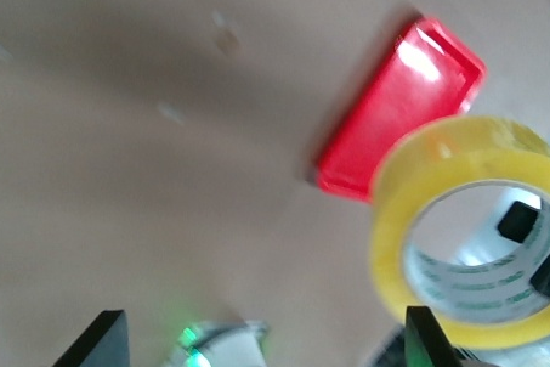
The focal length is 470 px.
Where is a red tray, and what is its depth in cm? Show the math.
Position in the image: (429, 79)
Edge pixels: (349, 197), (456, 38)
Apparent size = sqrt((456 - 349)**2 + (197 - 38)**2) = 192 px
Actual size ~ 33.8 cm
Depth = focal length * actual size / apparent size = 470 * 33.8 / 192 = 82.7 cm
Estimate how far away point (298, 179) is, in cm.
80.6
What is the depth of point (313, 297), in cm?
105.7
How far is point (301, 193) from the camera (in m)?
0.83
